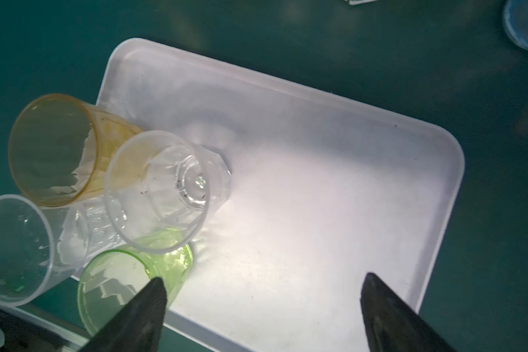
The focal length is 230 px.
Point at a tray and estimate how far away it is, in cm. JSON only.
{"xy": [347, 173], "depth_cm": 23.0}
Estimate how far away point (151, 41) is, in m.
0.267
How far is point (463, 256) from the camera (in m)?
0.215
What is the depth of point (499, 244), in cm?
21.1
